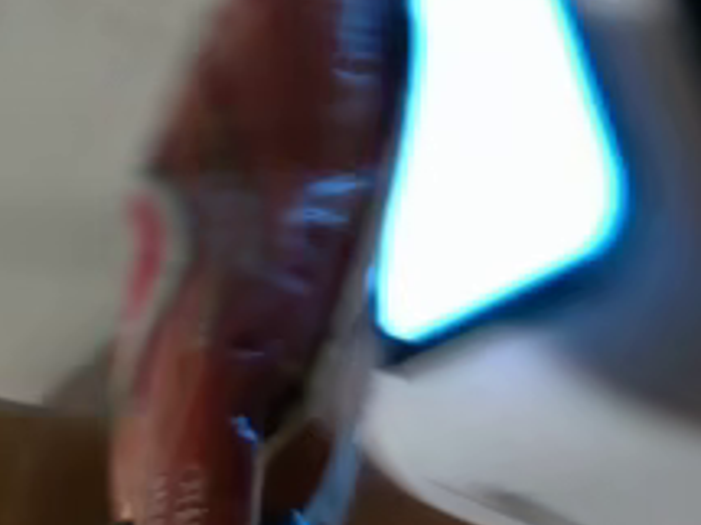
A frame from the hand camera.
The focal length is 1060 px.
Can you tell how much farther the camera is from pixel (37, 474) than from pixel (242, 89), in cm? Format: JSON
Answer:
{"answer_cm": 71.4}
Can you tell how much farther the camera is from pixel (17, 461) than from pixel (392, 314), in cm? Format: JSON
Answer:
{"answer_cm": 72.0}
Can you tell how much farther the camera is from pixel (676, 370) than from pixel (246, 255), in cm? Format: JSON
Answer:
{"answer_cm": 3.5}
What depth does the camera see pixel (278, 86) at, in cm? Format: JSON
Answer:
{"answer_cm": 9.2}
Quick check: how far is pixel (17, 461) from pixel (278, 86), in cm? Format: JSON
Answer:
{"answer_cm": 86.4}
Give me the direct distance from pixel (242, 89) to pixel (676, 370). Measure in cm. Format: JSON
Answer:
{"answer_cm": 6.0}
